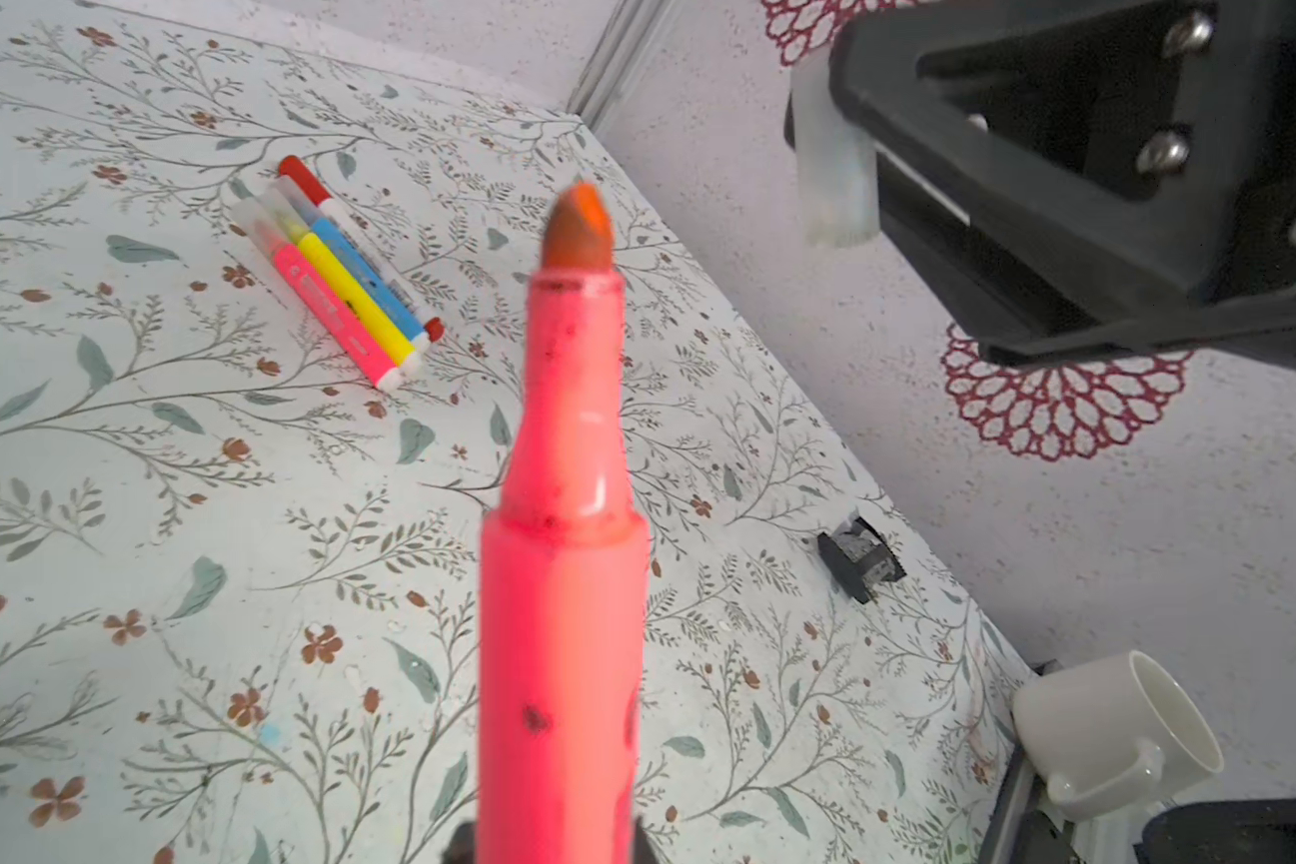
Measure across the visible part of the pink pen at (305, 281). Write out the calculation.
True size ≈ 13.6 cm
Edges: (236, 201), (396, 387)
Size in pixels = sqrt((396 - 236)^2 + (387 - 201)^2) = 245 px
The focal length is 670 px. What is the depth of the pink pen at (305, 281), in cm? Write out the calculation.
Depth = focal length * true size / size in pixels = 670 * 13.6 / 245 = 37.2 cm
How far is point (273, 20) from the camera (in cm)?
54.2
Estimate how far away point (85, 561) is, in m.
0.245
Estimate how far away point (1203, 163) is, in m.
0.124
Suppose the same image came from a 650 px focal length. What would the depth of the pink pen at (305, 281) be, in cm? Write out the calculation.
Depth = focal length * true size / size in pixels = 650 * 13.6 / 245 = 36.1 cm
